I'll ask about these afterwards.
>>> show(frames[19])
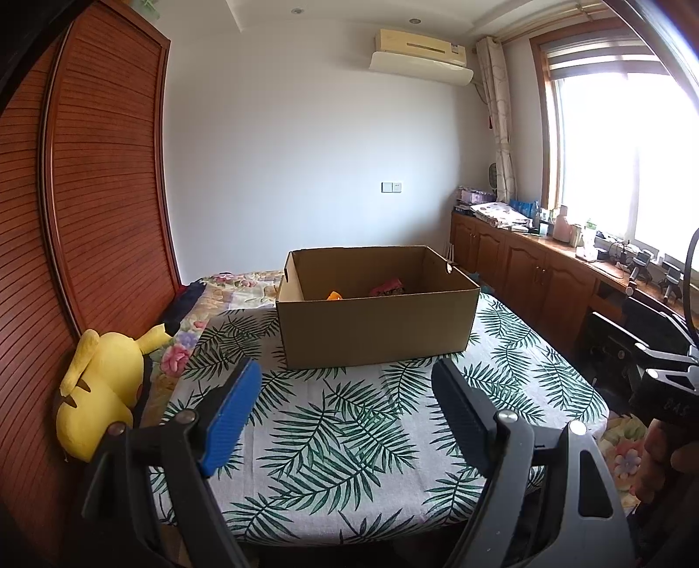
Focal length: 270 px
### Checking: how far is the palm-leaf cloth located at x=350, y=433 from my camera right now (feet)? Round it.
around 1 foot

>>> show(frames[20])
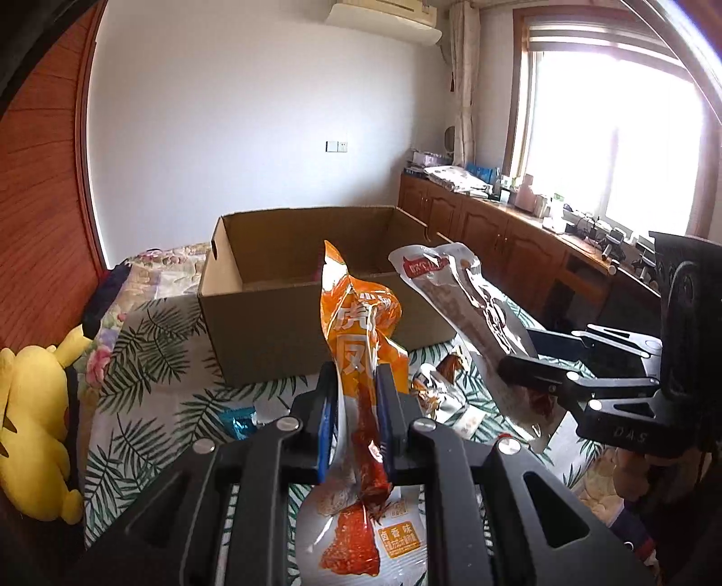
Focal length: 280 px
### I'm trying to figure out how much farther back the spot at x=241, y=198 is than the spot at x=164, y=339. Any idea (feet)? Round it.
around 5 feet

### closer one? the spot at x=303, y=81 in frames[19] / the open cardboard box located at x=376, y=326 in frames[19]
the open cardboard box located at x=376, y=326 in frames[19]

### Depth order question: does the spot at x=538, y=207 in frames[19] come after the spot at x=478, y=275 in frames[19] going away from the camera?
no

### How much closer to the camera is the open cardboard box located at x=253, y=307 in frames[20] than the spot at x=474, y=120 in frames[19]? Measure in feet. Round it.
6 feet

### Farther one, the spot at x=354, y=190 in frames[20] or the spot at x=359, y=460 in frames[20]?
the spot at x=354, y=190 in frames[20]

